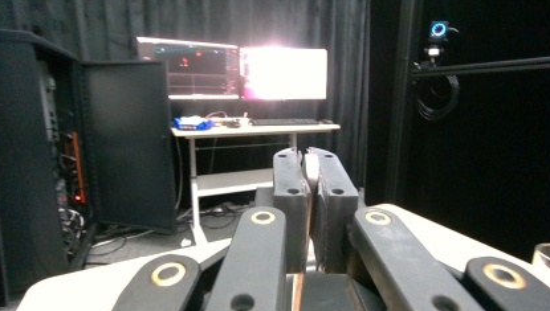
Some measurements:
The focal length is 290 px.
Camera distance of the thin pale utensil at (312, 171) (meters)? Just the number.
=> 0.096
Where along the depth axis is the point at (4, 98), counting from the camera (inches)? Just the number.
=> 43.0
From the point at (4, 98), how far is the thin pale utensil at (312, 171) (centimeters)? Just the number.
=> 146.0
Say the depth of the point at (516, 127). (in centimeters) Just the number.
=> 117.0
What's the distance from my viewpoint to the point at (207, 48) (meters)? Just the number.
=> 1.764
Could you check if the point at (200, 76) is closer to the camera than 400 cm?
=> Yes
